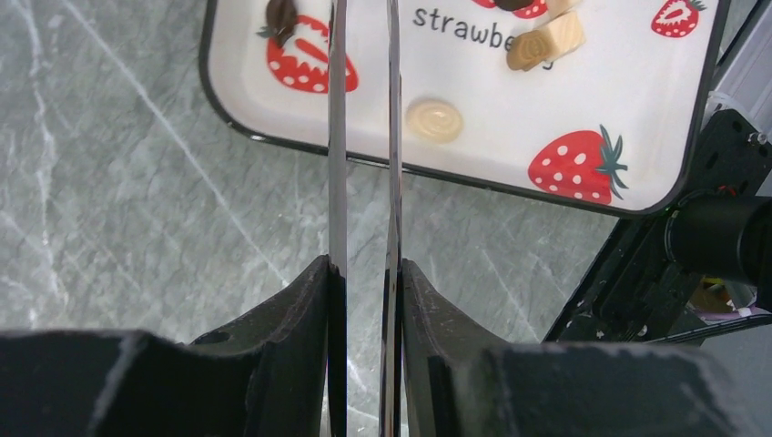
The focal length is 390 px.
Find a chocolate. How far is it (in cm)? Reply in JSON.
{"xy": [285, 23], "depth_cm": 23.7}
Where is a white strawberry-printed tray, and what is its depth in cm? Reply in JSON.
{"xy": [577, 138], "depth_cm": 29.2}
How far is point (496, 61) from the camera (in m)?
0.274
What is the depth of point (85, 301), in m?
0.241
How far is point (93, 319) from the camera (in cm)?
24.3
